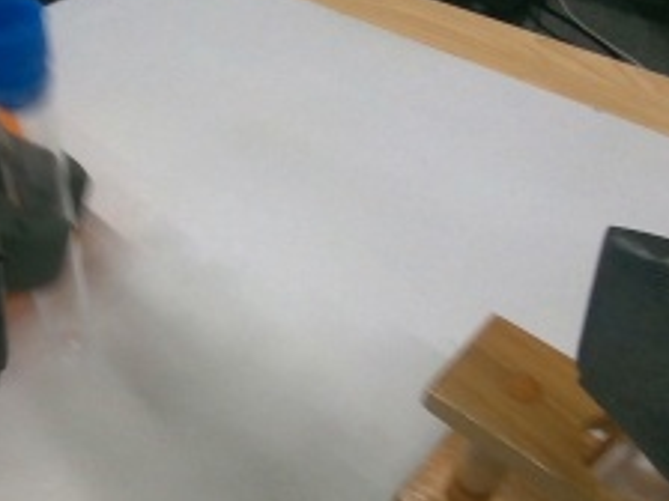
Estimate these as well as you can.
Compare the capped tube seen at 1,40 with pixel 147,180: which one is closer to the camera?
Weighing the capped tube seen at 1,40 against pixel 147,180 for camera distance, the nearer is the capped tube seen at 1,40.
Say which is nearer to the lens: pixel 637,338 or pixel 473,43.
Of pixel 637,338 and pixel 473,43, the shallower in depth is pixel 637,338.
How far away does pixel 28,460 sit from the point where this was shot?
Pixel 28,460 lies at roughly 245 mm from the camera.
distance from camera to pixel 506,383?
The camera sees pixel 506,383 at a depth of 182 mm.
Please tell me the depth of pixel 562,469 as seen from the camera.
Along the camera's viewing axis, pixel 562,469 is 167 mm out.
please estimate depth for pixel 285,472
From the viewpoint of this photo, pixel 285,472 is 250 mm away.
